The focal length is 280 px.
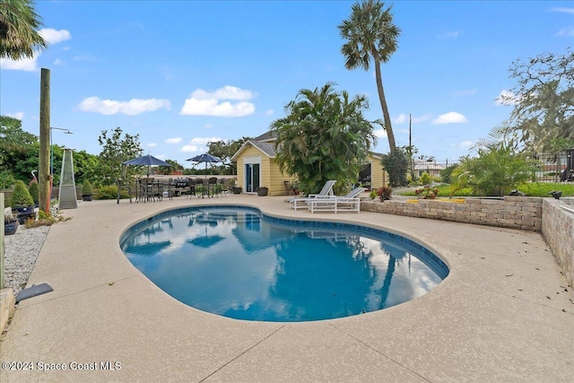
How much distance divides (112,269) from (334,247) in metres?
4.47

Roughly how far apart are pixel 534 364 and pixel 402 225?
5.43 meters

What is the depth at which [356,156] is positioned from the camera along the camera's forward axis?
11.7 m

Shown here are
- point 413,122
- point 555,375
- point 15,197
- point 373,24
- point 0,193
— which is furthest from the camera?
point 413,122

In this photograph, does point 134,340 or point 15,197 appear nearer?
point 134,340

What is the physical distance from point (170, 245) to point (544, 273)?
6.93 metres

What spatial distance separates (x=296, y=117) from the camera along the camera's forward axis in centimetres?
1172

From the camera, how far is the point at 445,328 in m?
2.34

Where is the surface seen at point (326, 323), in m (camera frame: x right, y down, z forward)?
(0.35, 1.20, 2.50)

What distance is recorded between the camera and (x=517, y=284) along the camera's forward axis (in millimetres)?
3258

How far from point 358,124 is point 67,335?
11389mm

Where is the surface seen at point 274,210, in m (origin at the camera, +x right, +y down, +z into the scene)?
(-0.45, 0.70, 10.20)

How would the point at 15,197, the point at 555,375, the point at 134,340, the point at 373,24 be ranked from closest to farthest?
the point at 555,375, the point at 134,340, the point at 15,197, the point at 373,24

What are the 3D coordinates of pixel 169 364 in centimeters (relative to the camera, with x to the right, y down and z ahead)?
(-81, 119, 190)

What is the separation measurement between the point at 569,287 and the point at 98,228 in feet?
28.4

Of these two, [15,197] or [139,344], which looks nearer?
[139,344]

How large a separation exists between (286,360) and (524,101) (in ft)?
78.2

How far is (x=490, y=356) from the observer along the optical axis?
1.97 metres

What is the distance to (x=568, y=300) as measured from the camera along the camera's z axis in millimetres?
2814

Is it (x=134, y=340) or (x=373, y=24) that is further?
(x=373, y=24)

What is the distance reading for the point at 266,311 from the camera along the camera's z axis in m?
3.46

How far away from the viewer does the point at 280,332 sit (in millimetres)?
2326

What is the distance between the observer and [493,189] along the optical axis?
802cm
